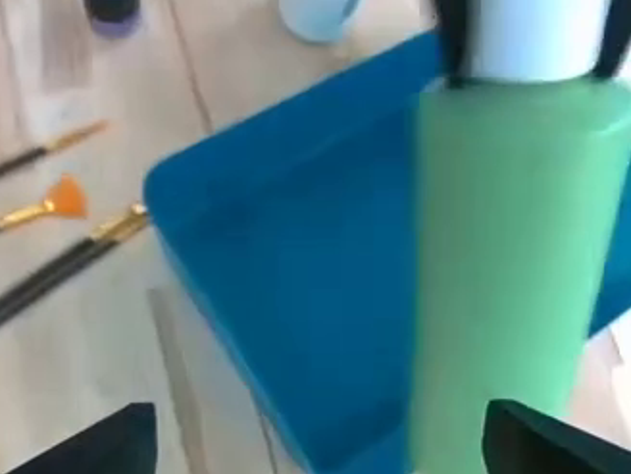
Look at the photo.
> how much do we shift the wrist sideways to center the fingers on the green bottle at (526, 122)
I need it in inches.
It comes to 1.5 in to the right.
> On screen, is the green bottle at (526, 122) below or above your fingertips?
In the frame, the green bottle at (526, 122) is above the fingertips.
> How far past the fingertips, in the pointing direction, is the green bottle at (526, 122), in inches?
1.3 in.
